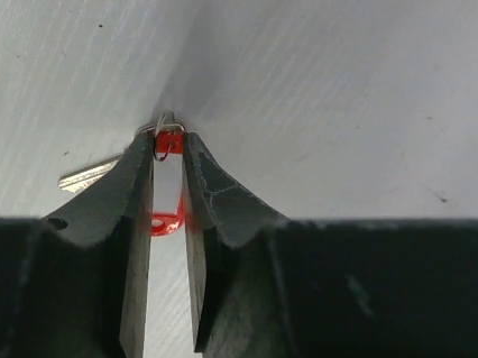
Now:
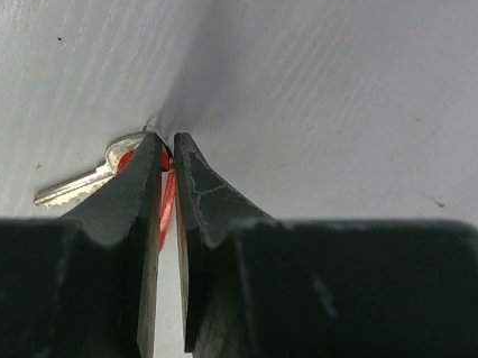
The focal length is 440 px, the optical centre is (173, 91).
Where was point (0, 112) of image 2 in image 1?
[33, 97]
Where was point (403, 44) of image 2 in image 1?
[421, 45]
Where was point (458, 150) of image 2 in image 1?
[463, 148]
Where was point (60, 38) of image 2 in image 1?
[100, 25]
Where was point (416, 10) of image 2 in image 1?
[436, 14]
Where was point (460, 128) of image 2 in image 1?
[466, 127]
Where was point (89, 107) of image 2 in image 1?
[122, 94]
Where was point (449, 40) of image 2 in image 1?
[463, 43]
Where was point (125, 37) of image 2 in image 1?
[164, 27]
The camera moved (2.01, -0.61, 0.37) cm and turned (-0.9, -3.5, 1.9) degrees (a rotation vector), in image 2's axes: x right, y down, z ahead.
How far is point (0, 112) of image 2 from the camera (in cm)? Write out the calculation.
Same point in image 1: (33, 97)
Lens distortion: small
Without the rotation = (33, 97) rotated by (0.9, 3.5, -1.9) degrees = (62, 94)
Parallax in x = 62 − 0 = 62 px
Pixels from centre = 62 − 173 = -111 px
Depth = (focal length × move right − pixels from centre × move ahead) / parallax = (440 × 2.01 − (-111) × 0.37) / 62 = (884.4 − (-41.07)) / 62 = 925.47 / 62 = 14.9 cm
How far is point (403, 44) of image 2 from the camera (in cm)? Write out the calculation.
Same point in image 1: (421, 45)
Lens distortion: small
Without the rotation = (421, 45) rotated by (0.9, 3.5, -1.9) degrees = (456, 27)
Parallax in x = 456 − 403 = 53 px
Pixels from centre = 456 − 173 = 283 px
Depth = (focal length × move right − pixels from centre × move ahead) / parallax = (440 × 2.01 − 283 × 0.37) / 53 = (884.4 − 104.71) / 53 = 779.69 / 53 = 14.7 cm
